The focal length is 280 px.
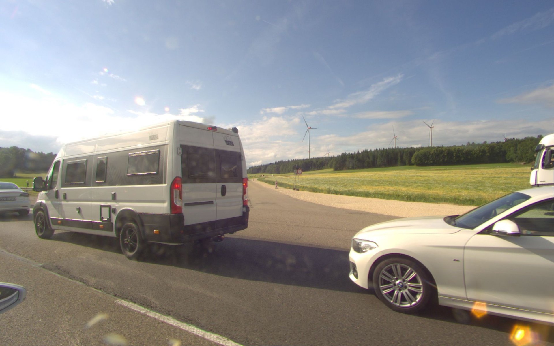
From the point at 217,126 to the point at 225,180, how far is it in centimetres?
103

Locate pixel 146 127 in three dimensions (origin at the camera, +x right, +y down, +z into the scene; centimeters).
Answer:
(-246, -93, 532)

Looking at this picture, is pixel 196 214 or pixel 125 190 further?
pixel 125 190

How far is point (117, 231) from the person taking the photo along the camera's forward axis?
18.4ft

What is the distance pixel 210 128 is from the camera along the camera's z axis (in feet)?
17.7

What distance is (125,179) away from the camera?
5447mm

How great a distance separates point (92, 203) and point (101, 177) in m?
0.67

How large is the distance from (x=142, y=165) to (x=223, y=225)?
1.90 m

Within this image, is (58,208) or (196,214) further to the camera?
(58,208)

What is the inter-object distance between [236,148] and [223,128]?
501mm

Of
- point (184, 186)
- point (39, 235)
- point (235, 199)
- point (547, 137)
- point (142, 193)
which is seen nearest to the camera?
point (184, 186)

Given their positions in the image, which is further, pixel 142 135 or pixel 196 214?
pixel 142 135

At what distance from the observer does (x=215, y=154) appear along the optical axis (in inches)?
214

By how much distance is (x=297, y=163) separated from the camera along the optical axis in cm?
4064

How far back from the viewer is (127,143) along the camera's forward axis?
5.55 meters

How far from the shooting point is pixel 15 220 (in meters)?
10.5

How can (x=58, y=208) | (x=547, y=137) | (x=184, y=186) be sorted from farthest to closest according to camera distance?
(x=547, y=137)
(x=58, y=208)
(x=184, y=186)

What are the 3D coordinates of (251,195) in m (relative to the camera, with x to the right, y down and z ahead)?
(-0.58, 0.38, 6.34)

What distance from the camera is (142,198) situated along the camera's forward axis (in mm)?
5179

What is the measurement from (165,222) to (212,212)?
90 cm

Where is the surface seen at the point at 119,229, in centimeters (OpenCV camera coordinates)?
(-308, 97, 553)

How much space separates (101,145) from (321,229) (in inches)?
240

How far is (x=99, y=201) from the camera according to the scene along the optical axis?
5.94m
